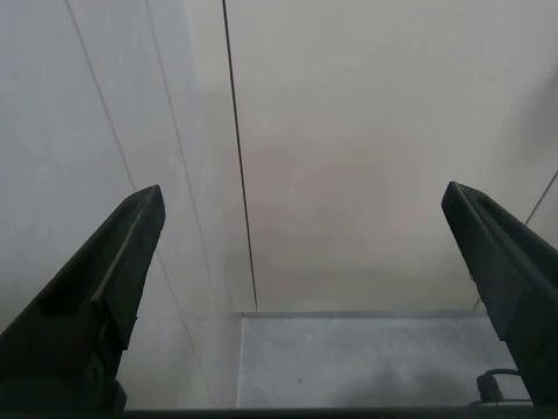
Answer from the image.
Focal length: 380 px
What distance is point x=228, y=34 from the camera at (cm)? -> ~39.7 cm
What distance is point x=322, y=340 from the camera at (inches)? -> ~29.0 in
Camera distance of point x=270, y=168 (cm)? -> ~51.6 cm
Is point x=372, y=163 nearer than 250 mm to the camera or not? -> No
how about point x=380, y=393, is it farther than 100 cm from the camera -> No
